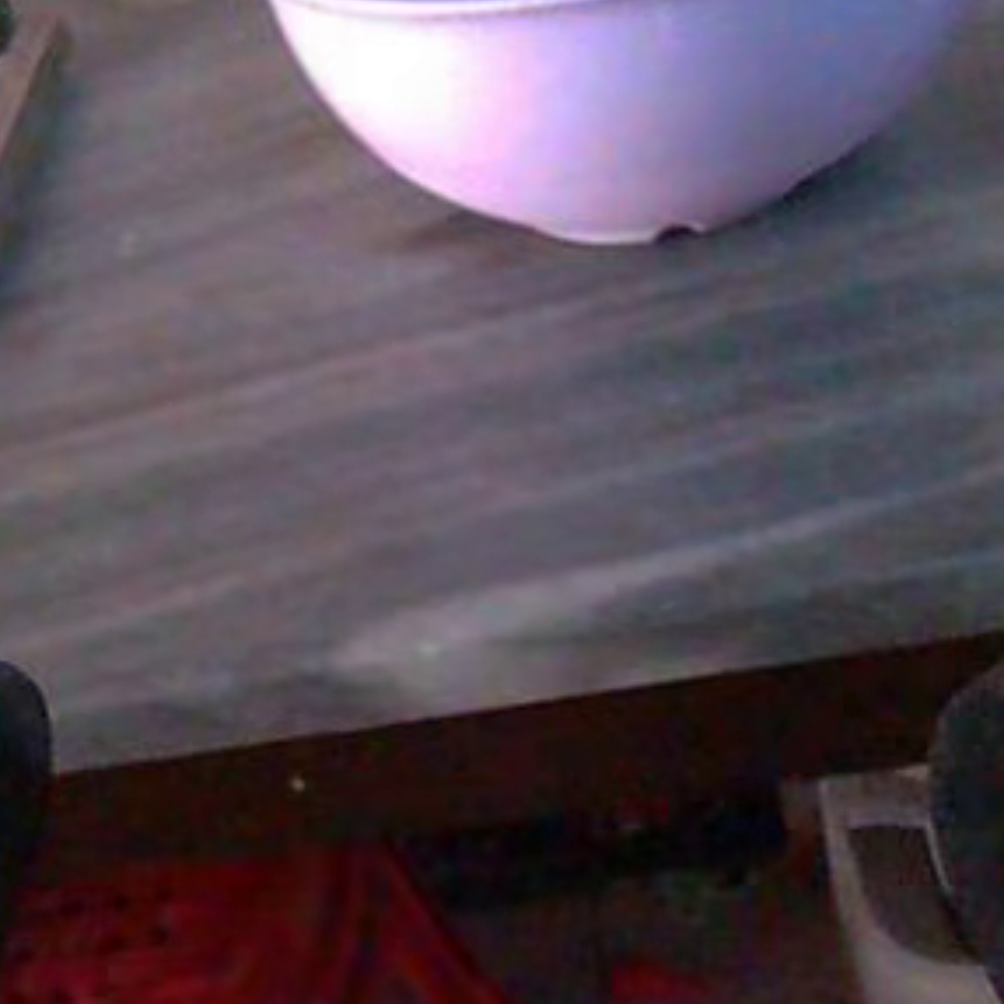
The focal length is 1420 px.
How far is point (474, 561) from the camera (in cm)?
20.9
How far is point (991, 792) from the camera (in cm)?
9.1
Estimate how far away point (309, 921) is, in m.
0.518
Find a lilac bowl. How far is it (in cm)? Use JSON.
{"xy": [599, 29], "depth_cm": 20.3}
